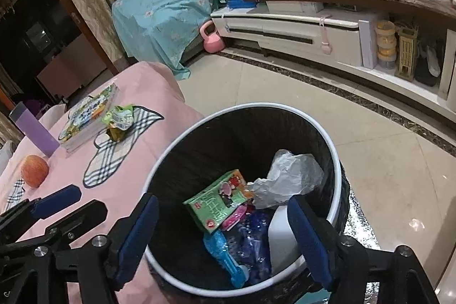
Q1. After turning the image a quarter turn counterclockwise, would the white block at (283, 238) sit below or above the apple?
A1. Above.

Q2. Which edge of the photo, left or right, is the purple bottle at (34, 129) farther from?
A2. Right.

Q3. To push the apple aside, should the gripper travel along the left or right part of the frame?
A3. Left.

